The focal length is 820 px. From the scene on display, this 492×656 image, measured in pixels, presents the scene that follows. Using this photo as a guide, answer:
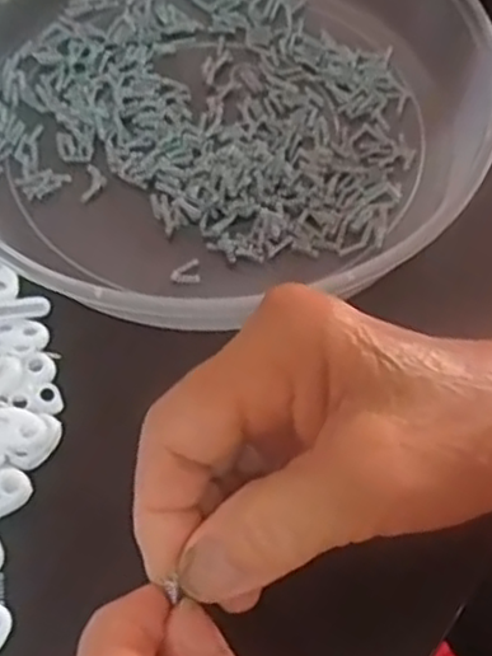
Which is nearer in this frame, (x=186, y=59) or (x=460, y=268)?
(x=460, y=268)

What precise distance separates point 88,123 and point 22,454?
159 millimetres

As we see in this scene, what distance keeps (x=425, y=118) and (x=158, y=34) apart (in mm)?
132

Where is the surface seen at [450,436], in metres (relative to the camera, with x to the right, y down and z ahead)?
(0.048, 0.025, 0.185)

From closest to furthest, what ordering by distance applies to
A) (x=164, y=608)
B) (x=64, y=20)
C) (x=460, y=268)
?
(x=164, y=608)
(x=460, y=268)
(x=64, y=20)

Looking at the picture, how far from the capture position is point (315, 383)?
190 mm

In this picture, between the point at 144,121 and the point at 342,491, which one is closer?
the point at 342,491

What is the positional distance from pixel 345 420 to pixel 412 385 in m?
0.018

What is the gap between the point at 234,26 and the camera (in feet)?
1.368

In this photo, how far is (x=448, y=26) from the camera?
38.1 centimetres

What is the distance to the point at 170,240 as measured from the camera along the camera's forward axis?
35.3cm

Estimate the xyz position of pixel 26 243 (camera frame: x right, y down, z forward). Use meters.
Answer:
(-0.089, -0.032, 0.351)

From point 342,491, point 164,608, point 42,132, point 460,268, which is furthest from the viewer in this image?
point 42,132

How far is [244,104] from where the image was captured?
0.391 m

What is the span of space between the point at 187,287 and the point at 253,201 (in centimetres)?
4.9

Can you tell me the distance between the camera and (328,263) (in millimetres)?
340

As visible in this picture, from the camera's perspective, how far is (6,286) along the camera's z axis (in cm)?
33.2

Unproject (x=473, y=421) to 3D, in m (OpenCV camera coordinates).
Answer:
(0.054, 0.022, 0.187)

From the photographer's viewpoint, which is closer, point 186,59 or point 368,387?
point 368,387

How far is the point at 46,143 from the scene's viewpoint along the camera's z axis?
378 millimetres

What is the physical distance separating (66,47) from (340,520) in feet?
0.987

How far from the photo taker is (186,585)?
0.673ft

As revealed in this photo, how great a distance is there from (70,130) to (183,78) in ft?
0.191
